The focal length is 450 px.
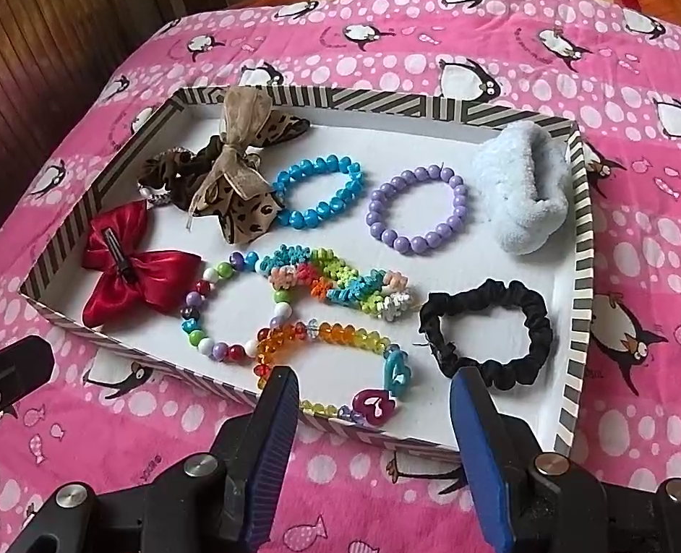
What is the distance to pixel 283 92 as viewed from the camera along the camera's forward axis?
1.073 feet

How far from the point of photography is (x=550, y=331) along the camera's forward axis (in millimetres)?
202

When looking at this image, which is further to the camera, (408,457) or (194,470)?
(408,457)

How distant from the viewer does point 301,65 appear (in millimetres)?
388

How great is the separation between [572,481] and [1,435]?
1.058ft

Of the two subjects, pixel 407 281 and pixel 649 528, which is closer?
pixel 649 528

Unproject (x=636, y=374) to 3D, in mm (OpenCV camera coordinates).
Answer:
(156, 53, 194)

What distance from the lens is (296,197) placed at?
0.299m

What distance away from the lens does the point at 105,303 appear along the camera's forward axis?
0.250 m

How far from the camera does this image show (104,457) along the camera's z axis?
21.1cm

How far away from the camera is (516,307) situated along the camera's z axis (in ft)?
0.746

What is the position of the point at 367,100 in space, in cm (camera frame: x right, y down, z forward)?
(1.9, -12.8, 30.8)

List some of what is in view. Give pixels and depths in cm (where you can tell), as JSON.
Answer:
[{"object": "black scrunchie", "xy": [486, 333], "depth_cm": 22.2}, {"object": "red bow", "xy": [132, 271], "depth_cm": 25.9}, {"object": "blue bead bracelet", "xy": [320, 191]}, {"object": "leopard bow", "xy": [233, 177], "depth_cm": 27.6}, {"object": "white fluffy scrunchie", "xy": [530, 191], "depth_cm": 21.2}, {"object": "striped tray", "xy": [578, 275], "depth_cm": 20.5}]

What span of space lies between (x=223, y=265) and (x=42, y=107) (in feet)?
1.563

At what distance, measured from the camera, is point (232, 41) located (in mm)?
441

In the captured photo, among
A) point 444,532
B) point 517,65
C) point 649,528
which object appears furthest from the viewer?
point 517,65

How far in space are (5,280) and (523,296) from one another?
38.7 cm

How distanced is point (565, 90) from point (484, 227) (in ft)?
0.560
